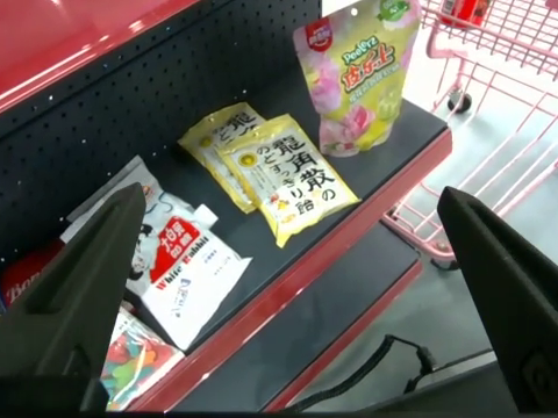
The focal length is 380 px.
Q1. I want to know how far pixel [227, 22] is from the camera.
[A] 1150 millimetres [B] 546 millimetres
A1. B

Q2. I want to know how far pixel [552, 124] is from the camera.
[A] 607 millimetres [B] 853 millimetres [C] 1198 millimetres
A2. C

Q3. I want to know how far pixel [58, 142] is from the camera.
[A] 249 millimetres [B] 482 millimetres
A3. B

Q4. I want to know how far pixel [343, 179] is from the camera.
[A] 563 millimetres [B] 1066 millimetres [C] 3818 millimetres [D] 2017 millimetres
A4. A

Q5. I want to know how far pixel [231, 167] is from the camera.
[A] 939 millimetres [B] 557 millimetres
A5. B

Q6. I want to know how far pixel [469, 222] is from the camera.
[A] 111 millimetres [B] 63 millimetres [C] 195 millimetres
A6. A

